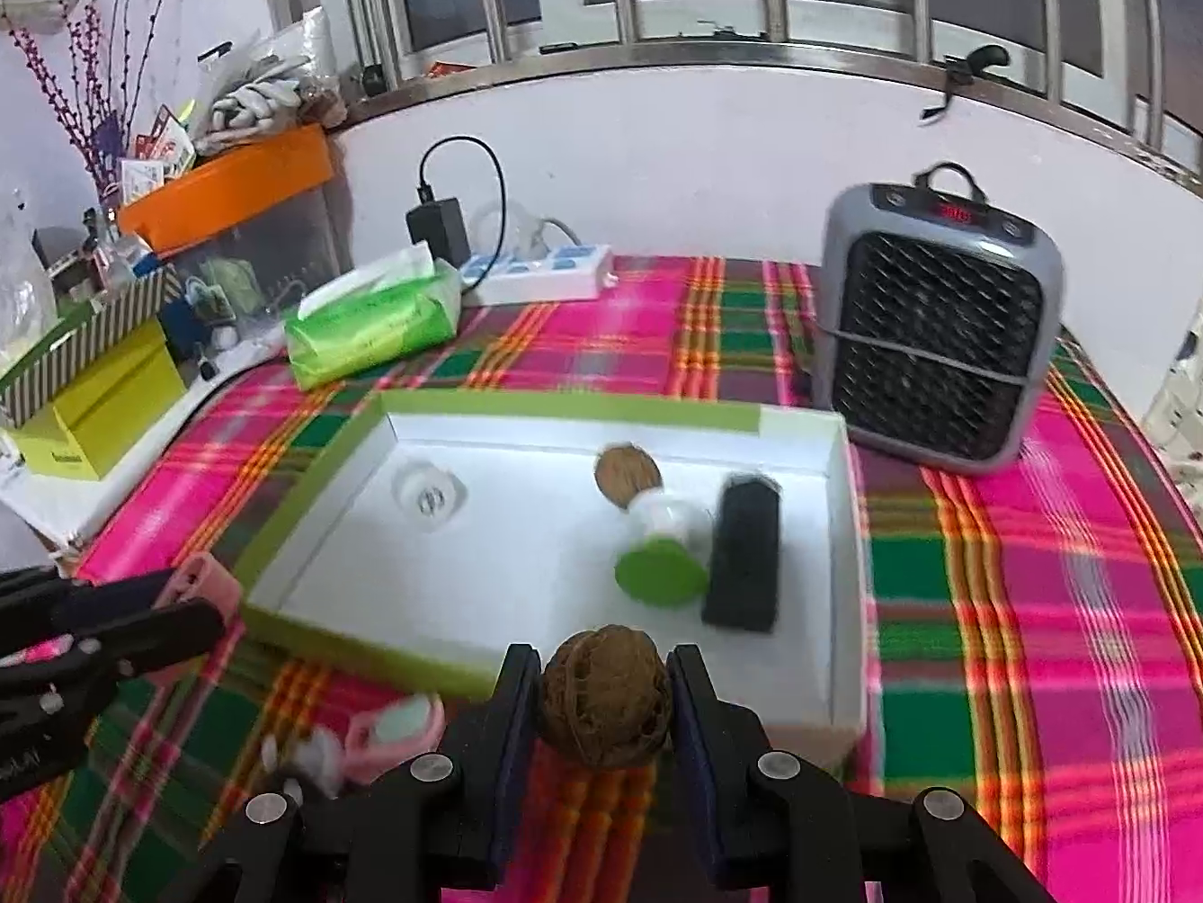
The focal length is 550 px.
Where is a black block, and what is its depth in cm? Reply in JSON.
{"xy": [745, 563], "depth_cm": 19.3}
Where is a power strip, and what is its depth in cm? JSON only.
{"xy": [548, 272], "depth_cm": 41.9}
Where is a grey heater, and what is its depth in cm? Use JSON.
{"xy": [939, 325], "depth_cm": 19.4}
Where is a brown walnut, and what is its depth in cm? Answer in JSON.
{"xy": [603, 704], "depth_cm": 10.1}
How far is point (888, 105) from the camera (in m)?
0.337
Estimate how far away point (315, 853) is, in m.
0.062
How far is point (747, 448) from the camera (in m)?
0.249
